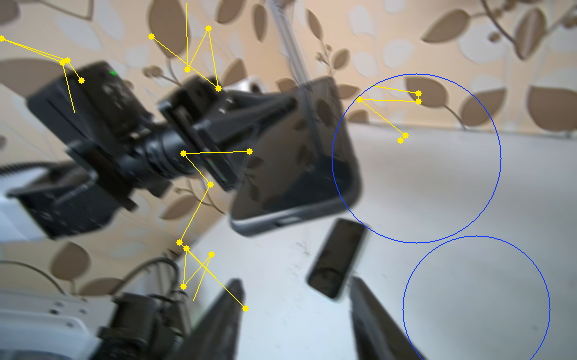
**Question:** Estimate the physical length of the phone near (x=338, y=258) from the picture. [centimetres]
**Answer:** 14.9 cm

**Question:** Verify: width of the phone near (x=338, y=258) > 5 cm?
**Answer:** yes

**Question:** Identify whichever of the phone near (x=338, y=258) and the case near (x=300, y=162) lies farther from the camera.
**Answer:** the phone

